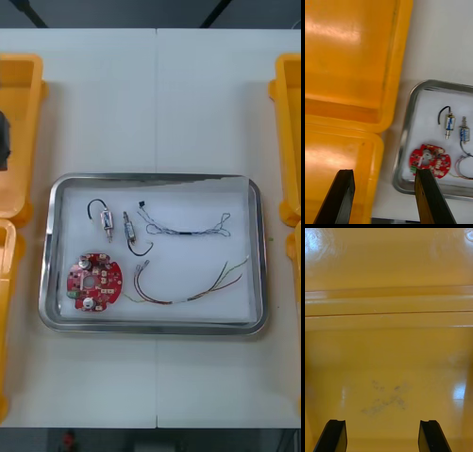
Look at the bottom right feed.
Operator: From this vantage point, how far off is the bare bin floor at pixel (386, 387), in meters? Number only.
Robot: 0.257
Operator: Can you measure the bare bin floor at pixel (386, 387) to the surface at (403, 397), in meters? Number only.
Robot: 0.031
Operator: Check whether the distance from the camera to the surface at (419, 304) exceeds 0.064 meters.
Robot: Yes
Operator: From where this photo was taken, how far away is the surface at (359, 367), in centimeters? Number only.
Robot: 24.6
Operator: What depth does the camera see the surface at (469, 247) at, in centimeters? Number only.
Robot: 19.2
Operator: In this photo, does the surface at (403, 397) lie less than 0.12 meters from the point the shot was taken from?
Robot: No
